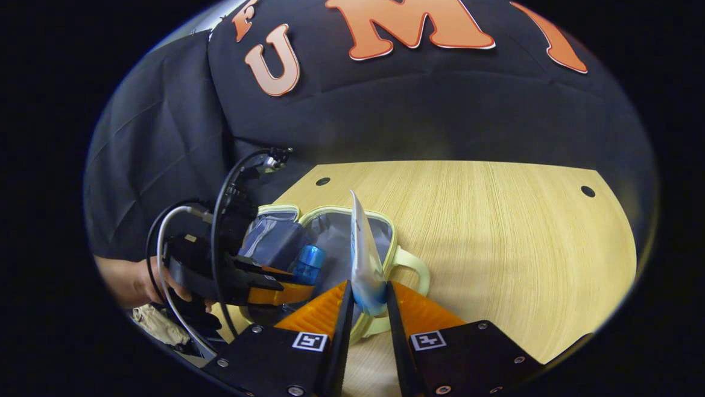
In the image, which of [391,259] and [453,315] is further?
[391,259]

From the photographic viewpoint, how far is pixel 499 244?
26.2cm

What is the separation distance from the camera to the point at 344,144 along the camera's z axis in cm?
62.8

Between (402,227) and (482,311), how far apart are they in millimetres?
244

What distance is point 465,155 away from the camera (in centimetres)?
47.2

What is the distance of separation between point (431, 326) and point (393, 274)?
0.234 metres

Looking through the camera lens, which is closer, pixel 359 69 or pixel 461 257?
pixel 461 257

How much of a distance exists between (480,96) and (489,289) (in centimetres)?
45.2

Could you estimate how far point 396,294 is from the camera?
0.117 metres

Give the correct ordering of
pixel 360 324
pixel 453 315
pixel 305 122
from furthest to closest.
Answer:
pixel 305 122
pixel 360 324
pixel 453 315

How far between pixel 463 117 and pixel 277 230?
21.09 inches

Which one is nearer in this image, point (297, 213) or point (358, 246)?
point (358, 246)

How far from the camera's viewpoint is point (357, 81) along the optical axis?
0.422 meters

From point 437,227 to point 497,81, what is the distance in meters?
0.406

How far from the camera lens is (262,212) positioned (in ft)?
1.542

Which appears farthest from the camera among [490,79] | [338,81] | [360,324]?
[338,81]

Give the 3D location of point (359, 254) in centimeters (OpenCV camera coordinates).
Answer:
(0.4, 4.1, 12.0)

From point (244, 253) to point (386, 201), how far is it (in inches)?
14.83

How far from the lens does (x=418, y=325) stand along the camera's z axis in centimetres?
7.6

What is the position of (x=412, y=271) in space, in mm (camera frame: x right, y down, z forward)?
(98, 136, 287)

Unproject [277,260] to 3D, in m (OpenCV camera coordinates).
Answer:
(-0.136, 0.125, 0.311)

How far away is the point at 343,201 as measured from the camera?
20.55 inches

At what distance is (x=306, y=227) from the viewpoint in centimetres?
37.9
